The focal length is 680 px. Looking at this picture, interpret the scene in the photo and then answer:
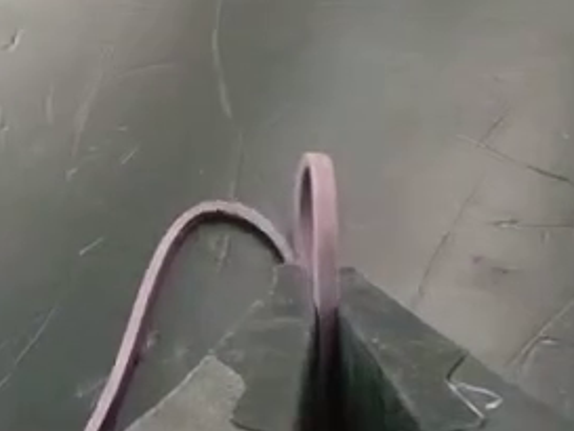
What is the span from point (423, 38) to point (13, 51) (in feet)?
0.28

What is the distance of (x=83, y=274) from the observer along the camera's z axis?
0.12 m

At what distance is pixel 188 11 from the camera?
5.55 inches

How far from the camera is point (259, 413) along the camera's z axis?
2.48 inches

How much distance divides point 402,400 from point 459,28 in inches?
3.83

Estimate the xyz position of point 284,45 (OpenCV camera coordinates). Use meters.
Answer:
(-0.001, -0.035, 0.138)

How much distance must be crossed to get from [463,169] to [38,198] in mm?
78

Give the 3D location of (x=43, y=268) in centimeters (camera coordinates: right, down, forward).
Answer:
(-4.2, 0.9, 11.5)

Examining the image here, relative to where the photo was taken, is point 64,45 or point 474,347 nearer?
point 474,347

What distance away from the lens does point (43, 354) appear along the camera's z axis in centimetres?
10.9

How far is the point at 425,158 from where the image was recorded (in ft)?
0.42

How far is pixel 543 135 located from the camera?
0.429ft

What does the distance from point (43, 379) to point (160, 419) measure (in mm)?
53

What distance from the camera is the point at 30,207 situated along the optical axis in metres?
0.12

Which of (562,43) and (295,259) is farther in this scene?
(562,43)

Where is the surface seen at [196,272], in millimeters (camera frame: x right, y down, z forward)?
(-16, 10, 116)

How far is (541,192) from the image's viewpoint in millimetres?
125

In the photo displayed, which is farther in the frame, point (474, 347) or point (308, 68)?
point (308, 68)

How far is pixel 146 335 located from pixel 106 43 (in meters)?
0.06

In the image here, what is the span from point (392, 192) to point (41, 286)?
0.208ft

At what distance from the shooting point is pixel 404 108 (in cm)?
13.2
